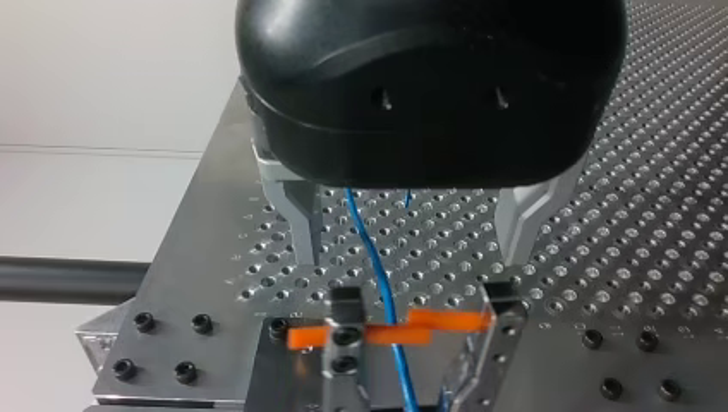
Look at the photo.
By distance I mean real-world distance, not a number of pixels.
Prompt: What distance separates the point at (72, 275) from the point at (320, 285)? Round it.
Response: 17 cm

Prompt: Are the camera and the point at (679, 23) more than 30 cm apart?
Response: yep

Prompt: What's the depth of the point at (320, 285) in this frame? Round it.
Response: 31 cm

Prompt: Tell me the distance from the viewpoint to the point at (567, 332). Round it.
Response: 29 cm

